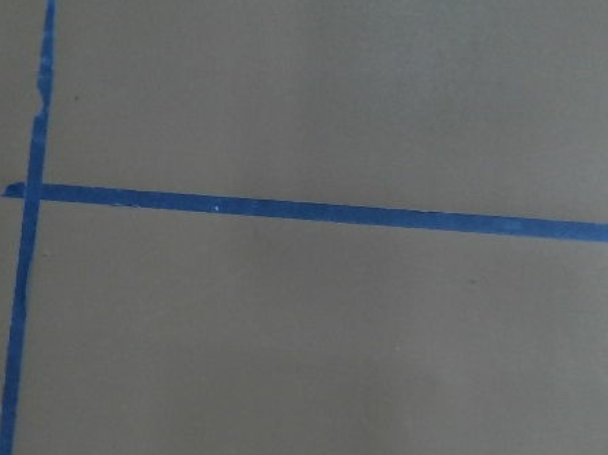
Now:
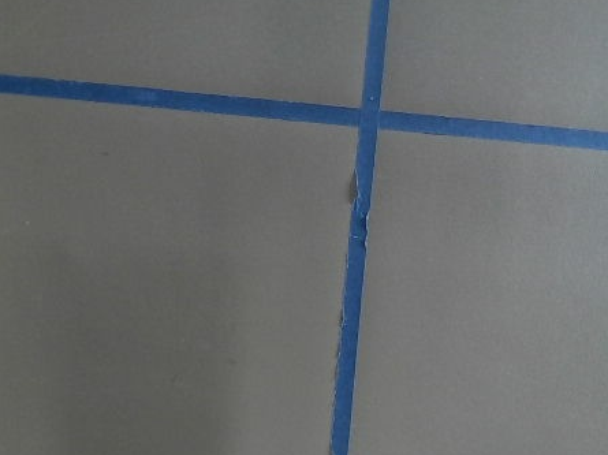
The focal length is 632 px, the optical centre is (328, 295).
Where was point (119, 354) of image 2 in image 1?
out of view
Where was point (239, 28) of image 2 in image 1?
[605, 156]
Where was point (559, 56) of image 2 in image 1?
out of view
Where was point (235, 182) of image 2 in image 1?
[603, 308]
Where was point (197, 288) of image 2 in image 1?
[566, 416]
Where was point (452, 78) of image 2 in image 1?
out of view
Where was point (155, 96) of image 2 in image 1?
[520, 225]
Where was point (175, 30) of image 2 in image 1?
[540, 161]
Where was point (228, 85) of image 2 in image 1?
[595, 212]
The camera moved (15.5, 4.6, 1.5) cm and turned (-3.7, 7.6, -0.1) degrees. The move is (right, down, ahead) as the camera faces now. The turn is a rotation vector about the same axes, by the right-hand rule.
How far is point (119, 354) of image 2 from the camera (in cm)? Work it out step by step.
Match in image 1: out of view, so can't triangulate
Estimated depth ≈ 34.6 cm
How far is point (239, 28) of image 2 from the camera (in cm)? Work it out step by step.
Match in image 1: (605, 156)
Lens distortion: small
Without the rotation = (605, 156) rotated by (3.7, -7.6, 0.1) degrees = (514, 121)
Parallax in x = 514 - 239 = 275 px
Pixels from centre = 514 - 328 = 186 px
Depth = (focal length × move right - pixels from centre × move ahead) / parallax = (632 × 15.5 - 186 × 1.5) / 275 = (9796 - 279) / 275 = 9517 / 275 = 34.6 cm
